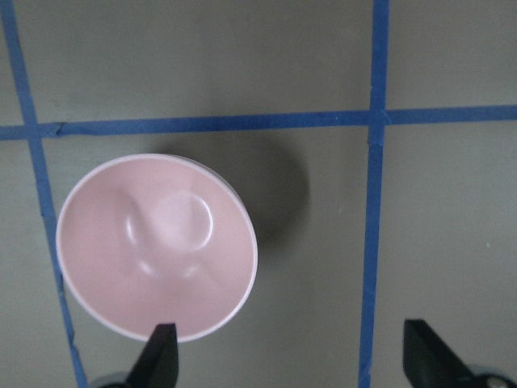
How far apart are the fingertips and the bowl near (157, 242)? around 0.142 m
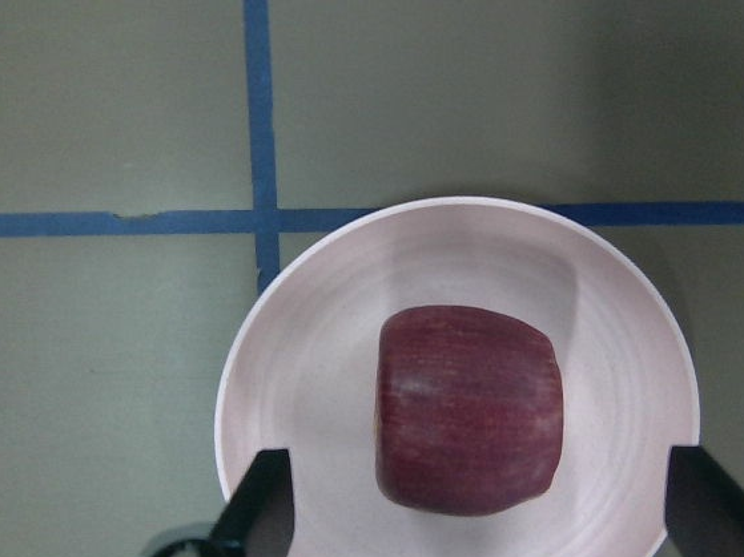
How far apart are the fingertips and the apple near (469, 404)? around 0.038 m
